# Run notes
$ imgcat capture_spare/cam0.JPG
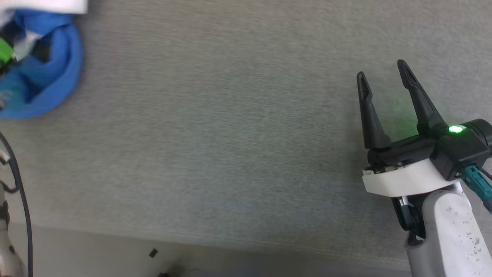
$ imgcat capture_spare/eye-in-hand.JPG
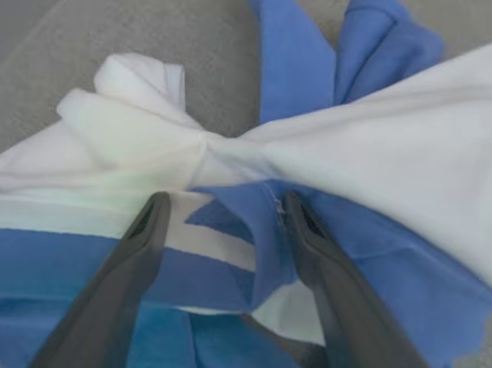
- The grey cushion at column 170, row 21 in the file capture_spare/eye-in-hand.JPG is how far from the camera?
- approximately 13.5 centimeters
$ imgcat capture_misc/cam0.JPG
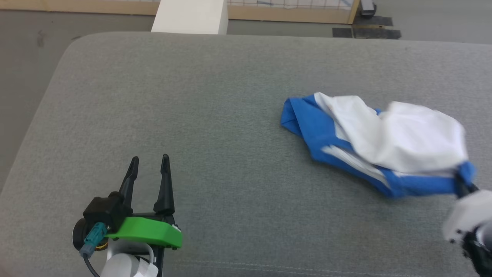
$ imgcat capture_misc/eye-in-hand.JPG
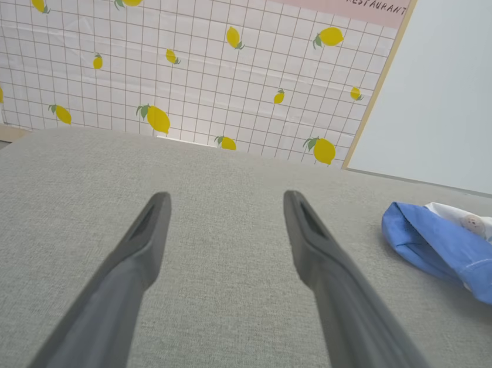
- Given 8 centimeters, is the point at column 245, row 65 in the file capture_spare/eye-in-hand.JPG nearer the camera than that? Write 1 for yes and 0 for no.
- 0
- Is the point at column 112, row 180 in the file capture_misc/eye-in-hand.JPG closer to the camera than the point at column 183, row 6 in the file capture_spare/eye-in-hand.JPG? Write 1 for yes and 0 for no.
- 0
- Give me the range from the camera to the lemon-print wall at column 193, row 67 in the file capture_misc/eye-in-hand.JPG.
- approximately 87.1 centimeters
